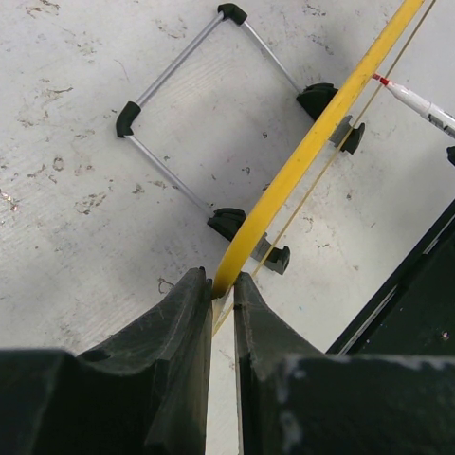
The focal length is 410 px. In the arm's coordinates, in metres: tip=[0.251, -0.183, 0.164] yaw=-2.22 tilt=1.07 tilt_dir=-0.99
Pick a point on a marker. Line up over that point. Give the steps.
Marker: at (450, 125)
Going straight down, the gripper lands at: (113, 274)
Error right in the image ≈ 0.166 m
Error up in the image ≈ 0.094 m
Image right, in the arm's axes = (cos(yaw), sin(yaw)) = (cos(-2.22), sin(-2.22)) = (-0.605, -0.797)
Image up, in the arm's axes = (-sin(yaw), cos(yaw)) = (0.797, -0.605)
Move = error right * image right + error up * image up = 0.166 * (-0.605, -0.797) + 0.094 * (0.797, -0.605) = (-0.026, -0.189) m
New position = tip + move = (0.251, -0.183) + (-0.026, -0.189) = (0.225, -0.372) m
Distance to move = sqrt((-0.026)^2 + (-0.189)^2) = 0.191 m
Lined up before moving (within 0.02 m)? 0.191 >= 0.02, so no
